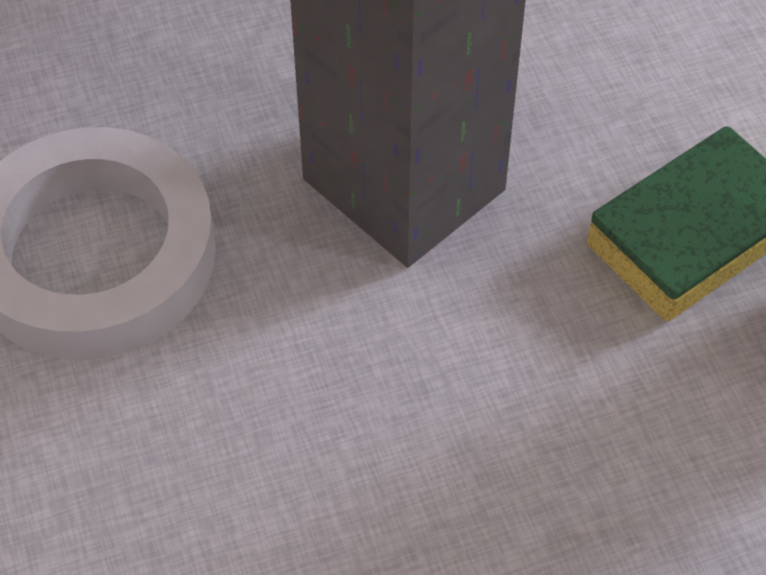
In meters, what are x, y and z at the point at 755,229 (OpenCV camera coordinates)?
(0.169, -0.026, 0.714)

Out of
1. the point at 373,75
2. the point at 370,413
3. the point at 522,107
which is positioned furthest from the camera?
the point at 522,107

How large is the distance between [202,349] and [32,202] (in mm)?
113

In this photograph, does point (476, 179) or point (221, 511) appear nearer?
point (221, 511)

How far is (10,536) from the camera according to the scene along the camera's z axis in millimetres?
658

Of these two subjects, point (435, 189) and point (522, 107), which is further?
point (522, 107)

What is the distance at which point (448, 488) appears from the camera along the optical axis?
670mm

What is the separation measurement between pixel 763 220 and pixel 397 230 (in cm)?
16.7

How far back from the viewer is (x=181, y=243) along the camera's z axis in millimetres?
711

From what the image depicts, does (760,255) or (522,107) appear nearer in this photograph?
(760,255)

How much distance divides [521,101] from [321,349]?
17.4 cm

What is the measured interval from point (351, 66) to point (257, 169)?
0.127m

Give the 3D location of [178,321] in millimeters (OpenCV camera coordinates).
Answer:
(-93, 15, 715)

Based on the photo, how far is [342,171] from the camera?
721 mm

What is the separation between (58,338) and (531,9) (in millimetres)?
306

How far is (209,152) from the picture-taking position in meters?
0.770

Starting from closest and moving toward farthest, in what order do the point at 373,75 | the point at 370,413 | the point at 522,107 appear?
1. the point at 373,75
2. the point at 370,413
3. the point at 522,107

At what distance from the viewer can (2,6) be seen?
2.704ft

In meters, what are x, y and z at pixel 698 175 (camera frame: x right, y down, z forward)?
(0.146, -0.052, 0.731)

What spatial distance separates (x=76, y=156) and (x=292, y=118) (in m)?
0.111

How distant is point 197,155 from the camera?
0.769 m

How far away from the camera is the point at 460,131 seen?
68.1 centimetres

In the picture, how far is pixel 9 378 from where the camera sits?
2.298ft
